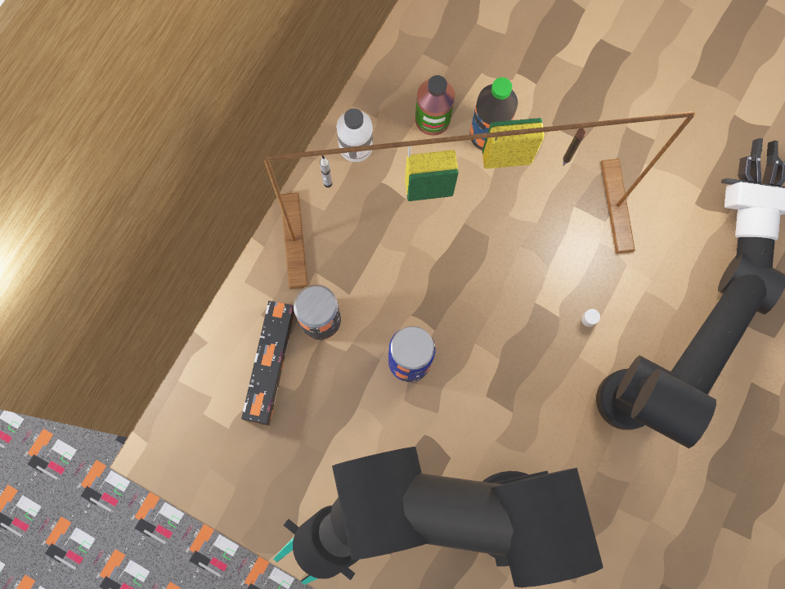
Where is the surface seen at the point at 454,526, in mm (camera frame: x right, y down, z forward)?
(70, 262, 1055)

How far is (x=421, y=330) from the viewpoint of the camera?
1.36 metres

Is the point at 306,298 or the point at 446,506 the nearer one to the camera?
the point at 446,506

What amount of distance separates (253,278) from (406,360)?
32.4cm

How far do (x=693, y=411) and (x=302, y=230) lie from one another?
0.69 meters

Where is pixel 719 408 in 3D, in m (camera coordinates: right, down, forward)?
(0.521, 0.182, 1.489)

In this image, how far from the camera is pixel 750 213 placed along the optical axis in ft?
4.78

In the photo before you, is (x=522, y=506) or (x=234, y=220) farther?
(x=234, y=220)

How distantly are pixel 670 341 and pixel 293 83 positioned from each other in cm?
100.2

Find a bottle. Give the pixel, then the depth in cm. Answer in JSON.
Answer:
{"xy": [434, 105], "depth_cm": 147.6}

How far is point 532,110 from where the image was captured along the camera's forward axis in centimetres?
159.1

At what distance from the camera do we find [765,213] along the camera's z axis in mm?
1449

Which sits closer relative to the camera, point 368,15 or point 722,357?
point 722,357

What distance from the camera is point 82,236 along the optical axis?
145.1 cm

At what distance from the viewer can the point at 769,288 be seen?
4.722ft

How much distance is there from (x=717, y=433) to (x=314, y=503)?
2.119 ft

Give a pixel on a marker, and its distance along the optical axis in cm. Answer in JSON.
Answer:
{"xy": [574, 146], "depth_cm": 121.4}

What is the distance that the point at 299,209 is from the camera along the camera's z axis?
153.8 cm

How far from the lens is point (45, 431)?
237.3 cm
